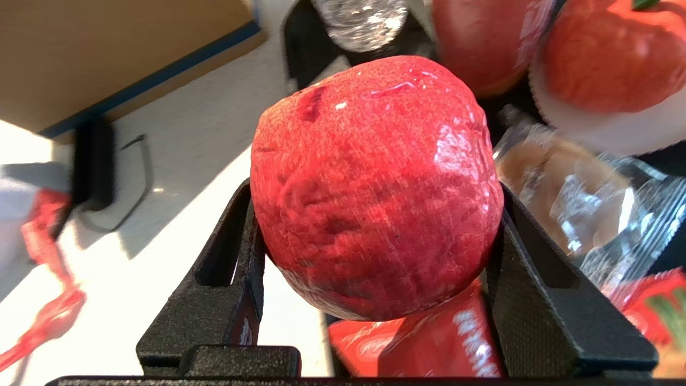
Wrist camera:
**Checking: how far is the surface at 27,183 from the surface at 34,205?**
0.9 inches

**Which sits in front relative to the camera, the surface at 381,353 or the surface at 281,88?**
the surface at 381,353

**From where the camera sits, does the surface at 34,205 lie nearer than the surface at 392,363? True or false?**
false

